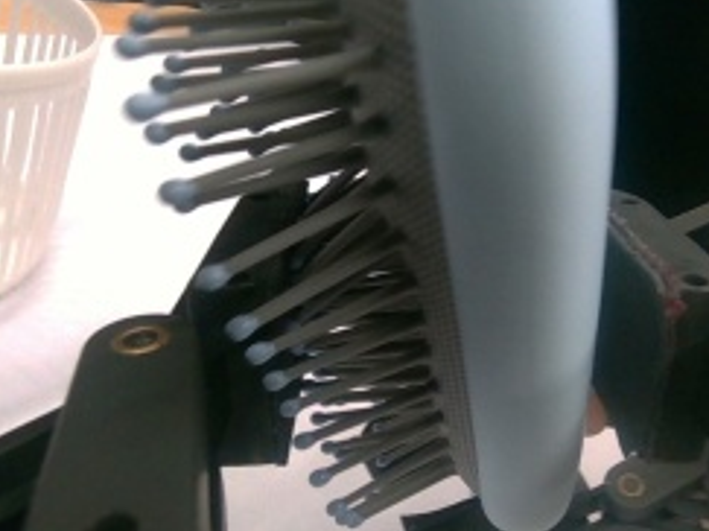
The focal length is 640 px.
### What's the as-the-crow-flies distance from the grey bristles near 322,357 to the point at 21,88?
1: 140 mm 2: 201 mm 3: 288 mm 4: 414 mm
1: 140 mm

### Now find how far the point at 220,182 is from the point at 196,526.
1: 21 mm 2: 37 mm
2: 37 mm

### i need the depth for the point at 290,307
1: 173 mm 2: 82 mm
2: 82 mm

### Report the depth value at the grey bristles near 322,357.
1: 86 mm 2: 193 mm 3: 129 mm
1: 86 mm

